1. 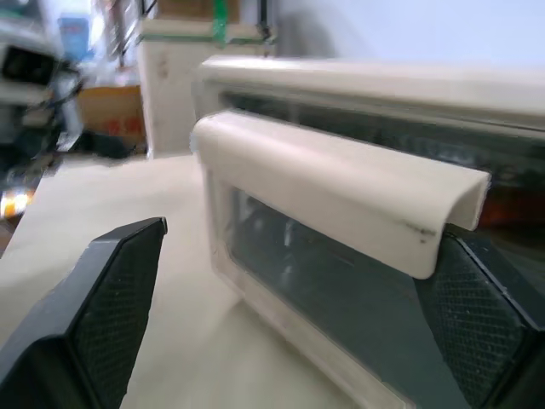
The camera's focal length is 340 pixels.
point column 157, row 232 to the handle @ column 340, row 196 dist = 5.5 cm.
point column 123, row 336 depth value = 7.2 cm.
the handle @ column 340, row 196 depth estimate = 10.1 cm.
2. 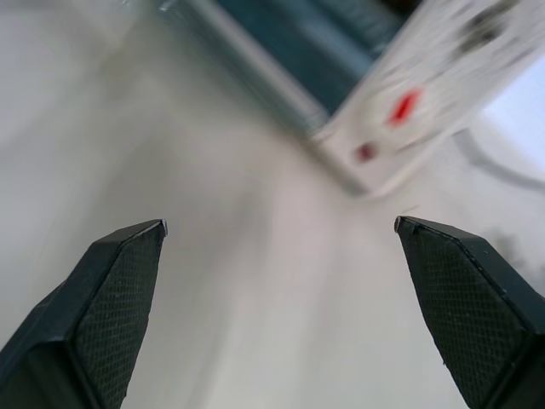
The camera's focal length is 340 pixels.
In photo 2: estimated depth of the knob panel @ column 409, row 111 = 20.4 cm.
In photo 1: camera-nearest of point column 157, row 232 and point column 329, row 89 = Point column 157, row 232.
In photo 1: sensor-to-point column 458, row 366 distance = 7.2 cm.
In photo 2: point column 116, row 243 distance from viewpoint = 7.4 cm.
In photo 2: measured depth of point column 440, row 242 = 8.0 cm.
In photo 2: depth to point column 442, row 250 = 7.9 cm.
